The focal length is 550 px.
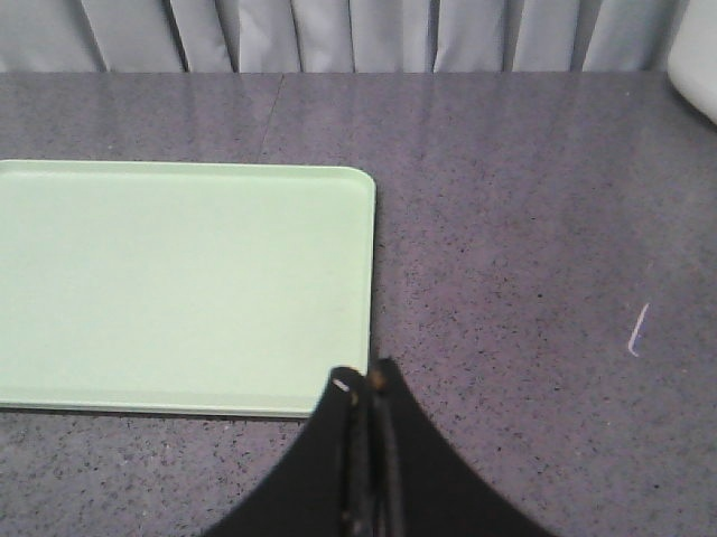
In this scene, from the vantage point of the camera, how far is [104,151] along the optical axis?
56.0cm

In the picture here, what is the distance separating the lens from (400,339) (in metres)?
0.368

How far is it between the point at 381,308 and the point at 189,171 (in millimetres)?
243

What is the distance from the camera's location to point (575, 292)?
0.400 meters

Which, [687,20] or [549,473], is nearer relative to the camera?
[549,473]

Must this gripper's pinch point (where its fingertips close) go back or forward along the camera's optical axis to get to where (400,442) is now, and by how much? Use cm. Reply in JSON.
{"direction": "back", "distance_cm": 3.5}

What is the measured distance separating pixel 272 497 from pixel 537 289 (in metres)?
0.363

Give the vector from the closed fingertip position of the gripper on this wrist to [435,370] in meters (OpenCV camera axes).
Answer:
(0.048, 0.041, 0.231)

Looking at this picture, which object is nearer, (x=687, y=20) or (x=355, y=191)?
(x=355, y=191)

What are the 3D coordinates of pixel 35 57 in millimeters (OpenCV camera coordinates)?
(-410, -254, 714)

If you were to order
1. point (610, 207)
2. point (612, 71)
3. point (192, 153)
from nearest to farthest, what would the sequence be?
point (610, 207) < point (192, 153) < point (612, 71)

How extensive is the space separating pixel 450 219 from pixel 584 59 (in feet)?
1.230

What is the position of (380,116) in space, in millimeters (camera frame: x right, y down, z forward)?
(28, -154, 613)

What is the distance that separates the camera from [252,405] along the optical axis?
32.5 centimetres

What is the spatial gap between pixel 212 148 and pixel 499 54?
375mm

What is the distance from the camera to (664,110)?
2.008ft

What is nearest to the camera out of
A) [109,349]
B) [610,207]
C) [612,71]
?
[109,349]

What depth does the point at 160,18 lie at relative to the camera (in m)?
0.675

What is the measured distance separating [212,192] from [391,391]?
42.5 cm

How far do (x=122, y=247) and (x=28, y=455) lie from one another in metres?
0.172

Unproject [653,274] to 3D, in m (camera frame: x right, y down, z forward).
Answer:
(0.222, 0.014, 0.413)

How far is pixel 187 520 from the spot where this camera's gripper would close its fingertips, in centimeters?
21.2

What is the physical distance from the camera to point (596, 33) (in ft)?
2.197

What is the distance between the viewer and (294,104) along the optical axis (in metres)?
0.638

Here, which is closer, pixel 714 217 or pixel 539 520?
pixel 539 520

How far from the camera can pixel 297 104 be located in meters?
0.637

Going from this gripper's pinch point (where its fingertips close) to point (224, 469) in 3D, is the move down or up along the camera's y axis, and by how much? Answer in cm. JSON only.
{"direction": "down", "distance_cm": 8.4}
